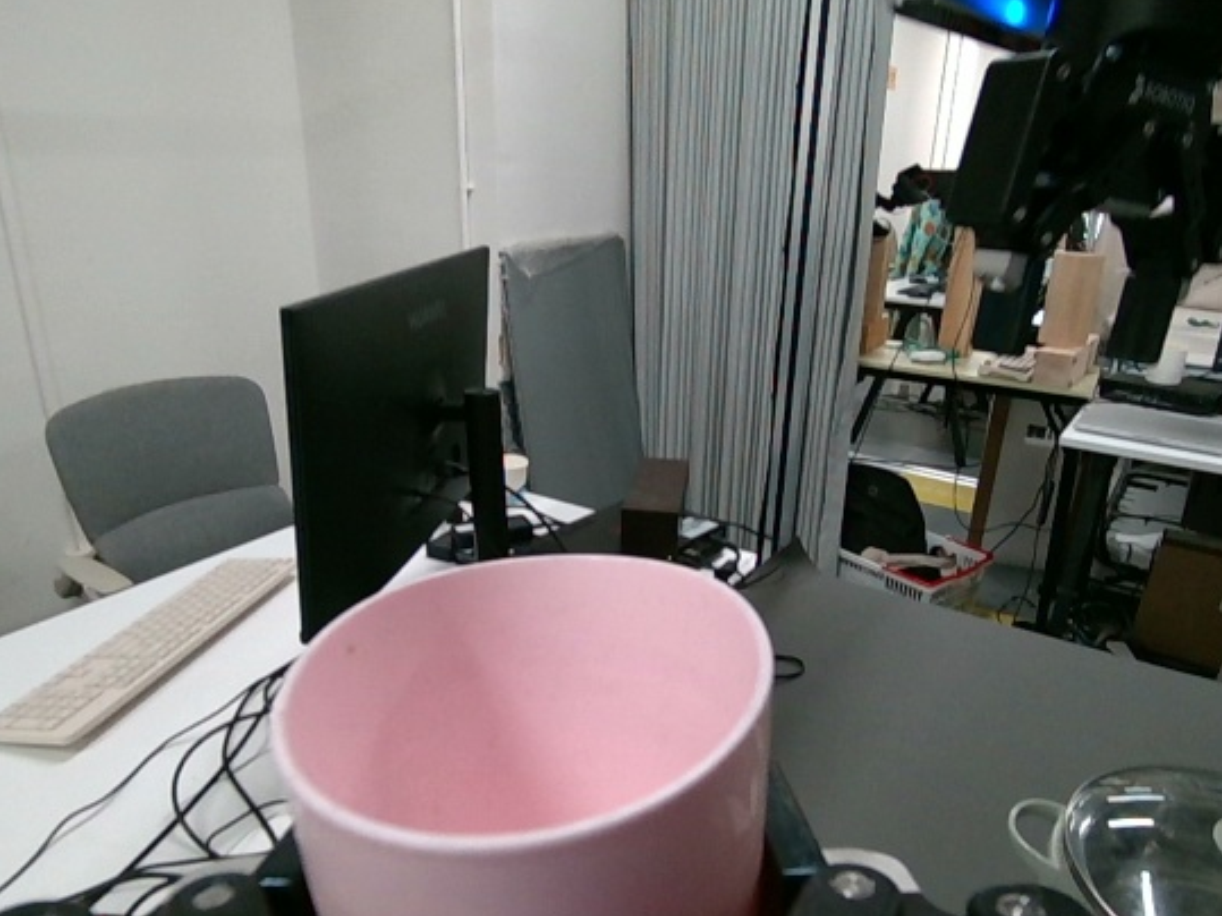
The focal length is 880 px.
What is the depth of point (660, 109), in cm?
246.5
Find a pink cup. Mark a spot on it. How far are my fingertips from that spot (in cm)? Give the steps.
Where the fingertips would meet: at (562, 835), depth ≈ 16.4 cm
Pink cup: at (522, 749), depth ≈ 15.6 cm
Forward = object depth - fingertip depth = 15.6 - 16.4 = -0.8 cm
Right of the fingertips ≈ -0.6 cm
Down from the fingertips ≈ -1.9 cm
Straight-line distance = sqrt(forward^2 + right^2 + down^2) = sqrt((-0.8)^2 + (-0.6)^2 + (-1.9)^2) = 2.1 cm
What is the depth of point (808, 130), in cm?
113.9
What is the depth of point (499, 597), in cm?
14.9
